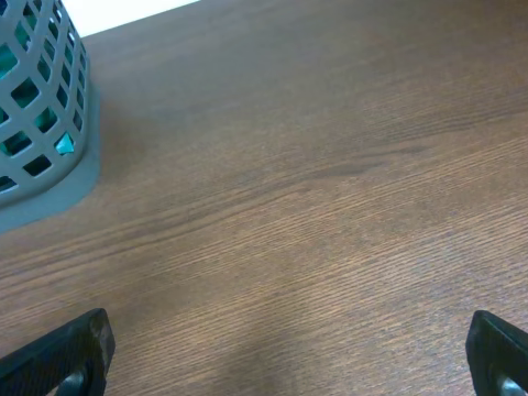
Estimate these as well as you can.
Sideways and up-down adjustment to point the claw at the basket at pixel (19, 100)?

left by 181 mm, then up by 32 mm

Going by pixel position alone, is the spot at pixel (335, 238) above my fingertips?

yes

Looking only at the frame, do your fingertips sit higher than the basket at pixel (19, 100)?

no

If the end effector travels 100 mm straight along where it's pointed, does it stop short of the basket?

yes

